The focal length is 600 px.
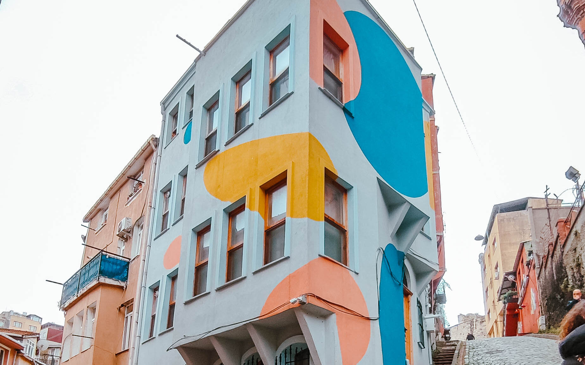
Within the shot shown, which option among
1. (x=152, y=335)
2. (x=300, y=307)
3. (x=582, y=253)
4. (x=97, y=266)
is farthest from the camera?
(x=582, y=253)

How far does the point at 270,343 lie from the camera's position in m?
12.2

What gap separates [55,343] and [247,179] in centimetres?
3773

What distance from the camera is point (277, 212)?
41.5 feet

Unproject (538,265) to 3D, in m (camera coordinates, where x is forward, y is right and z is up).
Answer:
(36.50, 14.99, -5.05)

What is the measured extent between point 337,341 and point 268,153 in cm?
435

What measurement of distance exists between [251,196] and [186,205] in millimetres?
3399

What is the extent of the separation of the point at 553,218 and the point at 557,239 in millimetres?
8521

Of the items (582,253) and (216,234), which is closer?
(216,234)

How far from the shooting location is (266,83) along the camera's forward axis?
14312 millimetres

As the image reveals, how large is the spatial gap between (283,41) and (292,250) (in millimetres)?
5529

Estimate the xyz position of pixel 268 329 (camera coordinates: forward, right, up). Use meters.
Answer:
(12.20, -0.49, -3.00)

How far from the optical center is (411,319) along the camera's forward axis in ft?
52.1

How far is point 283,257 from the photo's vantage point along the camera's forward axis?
1166 cm

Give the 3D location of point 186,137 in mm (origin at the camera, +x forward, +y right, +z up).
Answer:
(20047, -3553, 1514)

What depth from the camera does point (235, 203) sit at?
45.2ft

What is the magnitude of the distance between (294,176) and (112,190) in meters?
17.1

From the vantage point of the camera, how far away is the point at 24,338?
1757 inches

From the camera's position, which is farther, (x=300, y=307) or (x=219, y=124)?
(x=219, y=124)

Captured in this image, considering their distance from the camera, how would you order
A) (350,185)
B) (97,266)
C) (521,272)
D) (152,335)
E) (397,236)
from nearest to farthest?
(350,185)
(397,236)
(152,335)
(97,266)
(521,272)

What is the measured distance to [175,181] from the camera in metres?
19.5

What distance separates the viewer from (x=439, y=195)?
2548 cm

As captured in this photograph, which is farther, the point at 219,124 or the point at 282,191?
the point at 219,124
